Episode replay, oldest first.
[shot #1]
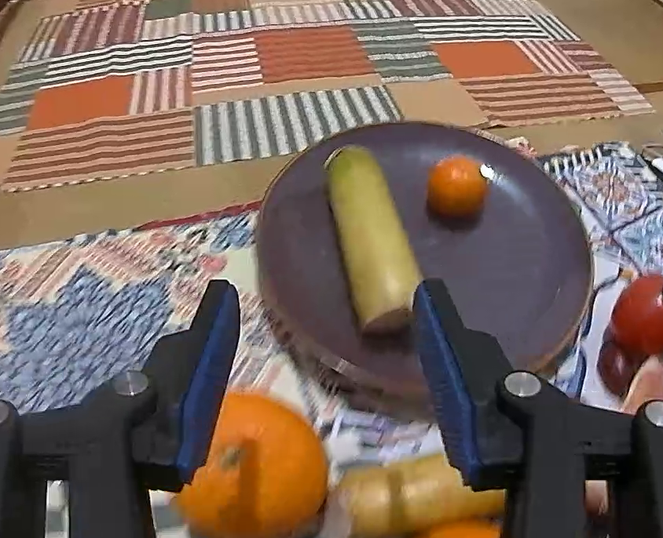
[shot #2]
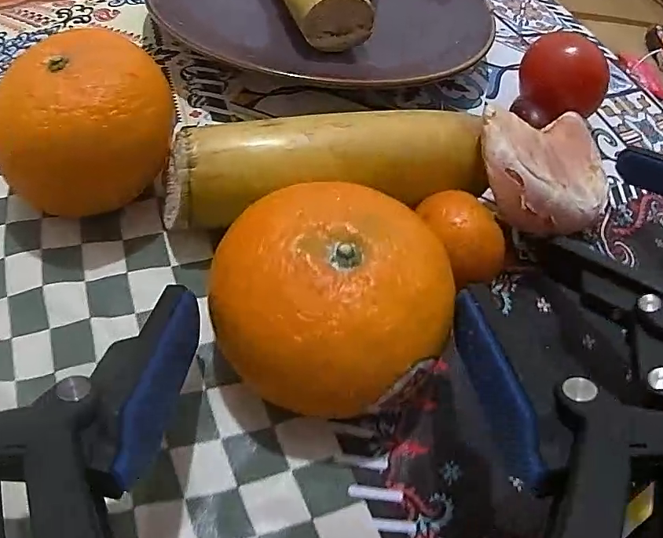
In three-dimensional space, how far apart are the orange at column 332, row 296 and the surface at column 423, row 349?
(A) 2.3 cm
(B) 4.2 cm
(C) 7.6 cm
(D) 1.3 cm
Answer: (A) 2.3 cm
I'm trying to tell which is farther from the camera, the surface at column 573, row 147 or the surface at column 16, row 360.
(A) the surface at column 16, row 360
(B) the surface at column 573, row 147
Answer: (B) the surface at column 573, row 147
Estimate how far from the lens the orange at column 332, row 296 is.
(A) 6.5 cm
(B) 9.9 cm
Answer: (B) 9.9 cm
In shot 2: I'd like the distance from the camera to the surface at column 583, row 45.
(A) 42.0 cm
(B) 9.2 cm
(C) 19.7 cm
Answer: (C) 19.7 cm
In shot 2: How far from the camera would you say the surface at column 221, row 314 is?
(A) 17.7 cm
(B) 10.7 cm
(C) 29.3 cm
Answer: (B) 10.7 cm
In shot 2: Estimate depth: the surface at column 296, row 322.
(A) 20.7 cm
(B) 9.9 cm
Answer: (B) 9.9 cm
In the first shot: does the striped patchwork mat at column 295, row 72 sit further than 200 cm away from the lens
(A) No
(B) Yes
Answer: (A) No
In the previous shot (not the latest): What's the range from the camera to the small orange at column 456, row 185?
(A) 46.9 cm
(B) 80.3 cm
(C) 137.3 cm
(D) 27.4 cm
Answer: (D) 27.4 cm
